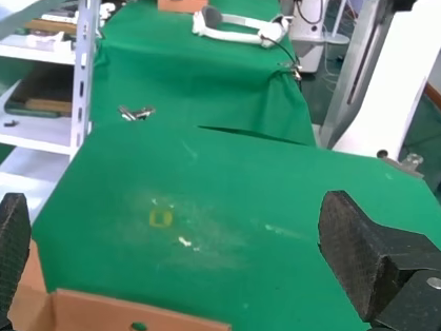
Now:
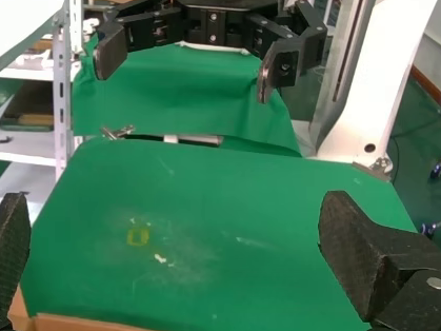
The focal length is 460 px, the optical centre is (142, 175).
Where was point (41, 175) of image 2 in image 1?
[47, 162]
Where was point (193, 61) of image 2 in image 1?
[212, 51]
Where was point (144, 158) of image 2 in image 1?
[166, 139]
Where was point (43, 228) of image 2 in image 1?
[58, 206]
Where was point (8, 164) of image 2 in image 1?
[13, 149]
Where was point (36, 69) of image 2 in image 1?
[47, 50]
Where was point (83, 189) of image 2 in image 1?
[101, 166]
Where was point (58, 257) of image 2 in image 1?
[75, 234]
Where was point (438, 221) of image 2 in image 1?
out of view
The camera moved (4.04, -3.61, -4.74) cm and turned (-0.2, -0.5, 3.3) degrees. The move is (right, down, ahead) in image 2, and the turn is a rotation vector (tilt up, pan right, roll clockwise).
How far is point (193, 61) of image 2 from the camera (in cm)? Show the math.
Match in image 1: (212, 51)
Lens distortion: small
Corrected for the turn = (212, 51) rotated by (0.2, 0.5, -3.3) degrees = (209, 45)
Disparity in x = 209 - 193 = 16 px
Pixels from centre = 209 - 142 = 67 px
Depth = (focal length · move right - pixels from centre · move ahead) / disparity = (460 · 4.04 - 67 · (-4.74)) / 16 = (1858.4 - (-317.58)) / 16 = 2175.98 / 16 = 136.0 cm
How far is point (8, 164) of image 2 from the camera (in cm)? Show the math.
Match in image 1: (13, 149)
Lens distortion: small
Corrected for the turn = (13, 149) rotated by (0.2, 0.5, -3.3) degrees = (16, 155)
Disparity in y = 155 - 164 = -9 px, too small to triangulate
Depth ≈ 209.8 cm
